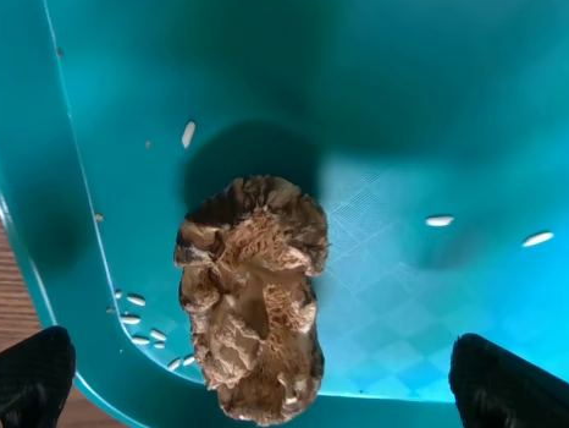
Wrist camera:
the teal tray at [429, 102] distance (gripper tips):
6.9 cm.
